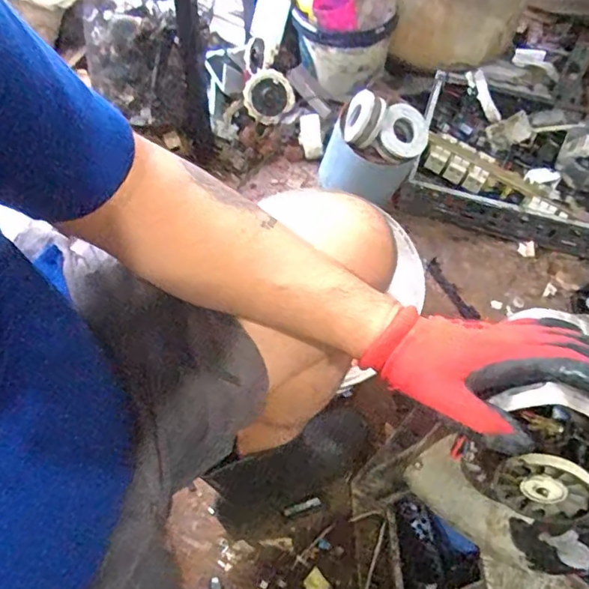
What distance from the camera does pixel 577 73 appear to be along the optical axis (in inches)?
51.57

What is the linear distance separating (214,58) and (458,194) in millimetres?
590

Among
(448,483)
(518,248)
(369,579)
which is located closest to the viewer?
(448,483)

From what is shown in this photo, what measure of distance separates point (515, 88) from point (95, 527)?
1182mm

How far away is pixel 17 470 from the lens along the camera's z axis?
403mm

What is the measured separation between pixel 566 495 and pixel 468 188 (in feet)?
2.57

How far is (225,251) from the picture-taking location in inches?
16.04

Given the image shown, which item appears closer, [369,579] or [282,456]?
[369,579]

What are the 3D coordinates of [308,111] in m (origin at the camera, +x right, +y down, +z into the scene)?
(0.030, -0.403, 1.196)

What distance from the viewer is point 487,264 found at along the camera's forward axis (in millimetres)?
1078

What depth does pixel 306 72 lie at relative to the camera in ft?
3.88

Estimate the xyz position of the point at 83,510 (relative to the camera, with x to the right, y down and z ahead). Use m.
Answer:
(-0.159, 0.163, 0.410)

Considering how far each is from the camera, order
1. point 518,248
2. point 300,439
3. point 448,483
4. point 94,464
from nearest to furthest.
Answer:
point 94,464, point 448,483, point 300,439, point 518,248

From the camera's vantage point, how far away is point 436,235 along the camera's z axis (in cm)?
109.4

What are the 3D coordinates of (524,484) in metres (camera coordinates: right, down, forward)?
(0.175, 0.144, 0.413)

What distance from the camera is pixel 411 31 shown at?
123.4 cm

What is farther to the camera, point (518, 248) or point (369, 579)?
point (518, 248)

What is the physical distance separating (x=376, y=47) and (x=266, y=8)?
27.1cm

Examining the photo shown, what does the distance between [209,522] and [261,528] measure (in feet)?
0.27

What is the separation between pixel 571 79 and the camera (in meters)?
1.33

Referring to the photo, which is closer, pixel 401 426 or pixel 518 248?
pixel 401 426

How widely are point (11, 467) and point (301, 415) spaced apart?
303 millimetres

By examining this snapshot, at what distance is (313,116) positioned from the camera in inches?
45.70
